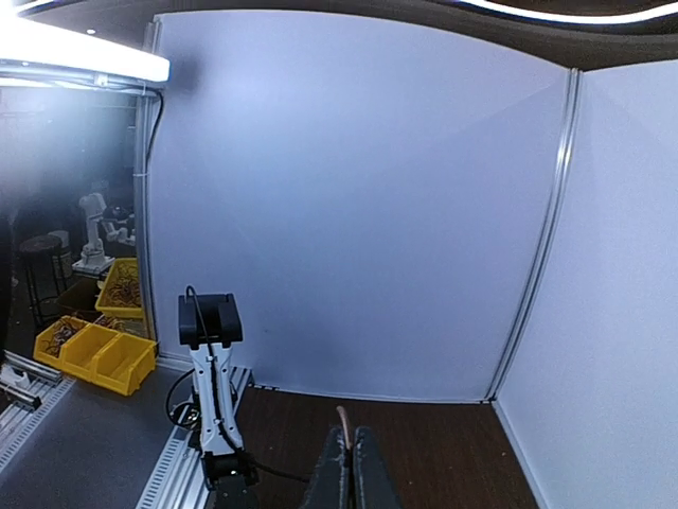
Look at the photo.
When you look at this photo, can you tell me which of the two, the spot at <122, 90> or the spot at <36, 225>, is positioned farther away from the camera that took it?
=> the spot at <36, 225>
Let me check the distance from the spot at <36, 225> to the spot at <585, 220>.
=> 3830 mm
the depth at the spot at <306, 464>?
=> 681 mm
how far away is the spot at <585, 220> from the camera in this shot
=> 681 mm
Quick sanity check: the spot at <299, 171> more than 490 mm out from the camera?
=> yes
